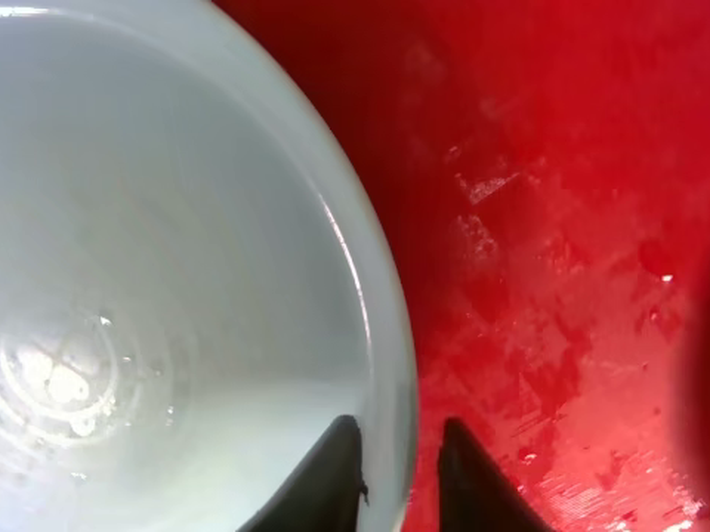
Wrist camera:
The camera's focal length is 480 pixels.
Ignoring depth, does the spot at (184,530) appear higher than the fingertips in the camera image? nope
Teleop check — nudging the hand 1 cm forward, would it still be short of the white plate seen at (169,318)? yep
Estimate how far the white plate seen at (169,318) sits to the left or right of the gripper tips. left by 2.2 in
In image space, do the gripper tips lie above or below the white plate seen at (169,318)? below
